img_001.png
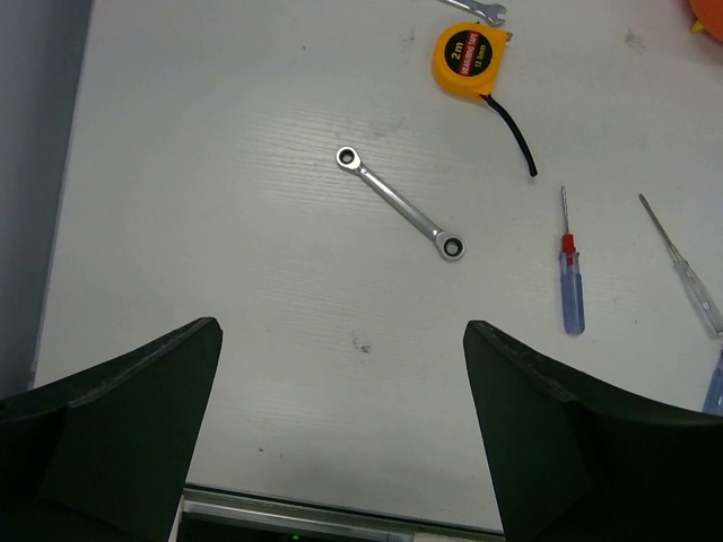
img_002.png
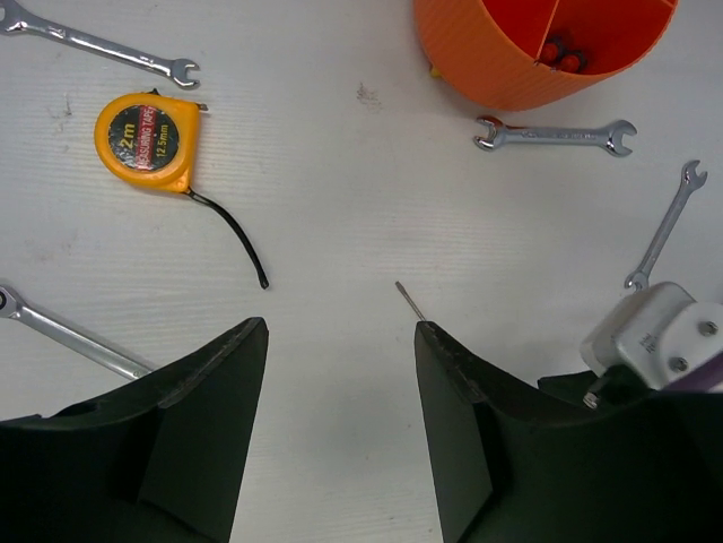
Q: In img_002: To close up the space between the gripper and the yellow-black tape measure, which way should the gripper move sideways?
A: left
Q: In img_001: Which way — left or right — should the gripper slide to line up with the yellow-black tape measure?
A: right
